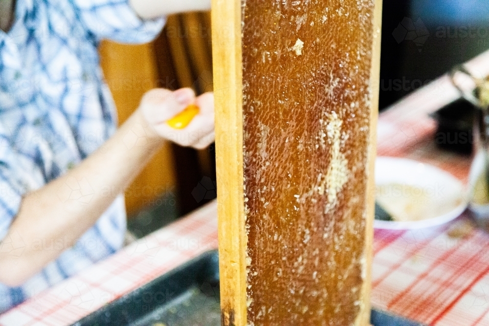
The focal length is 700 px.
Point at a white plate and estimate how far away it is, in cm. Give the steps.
Pixel: (419, 180)
Opposite edges: (375, 168), (464, 208)
Apparent size = √((464 - 375)² + (208 - 168)²) = 98 px
Physical size ≈ 19.4 cm
Distance = focal length × physical size / apparent size = 700 × 19.4 / 98 = 138.6 cm
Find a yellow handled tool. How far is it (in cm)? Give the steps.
Pixel: (183, 117)
Opposite edges: (170, 126), (198, 106)
Apparent size = √((198 - 170)² + (126 - 106)²) = 34 px
Physical size ≈ 5.9 cm
Distance = focal length × physical size / apparent size = 700 × 5.9 / 34 = 121.5 cm
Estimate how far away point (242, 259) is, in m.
0.891
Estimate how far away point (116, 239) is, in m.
1.569
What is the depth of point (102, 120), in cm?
154.9
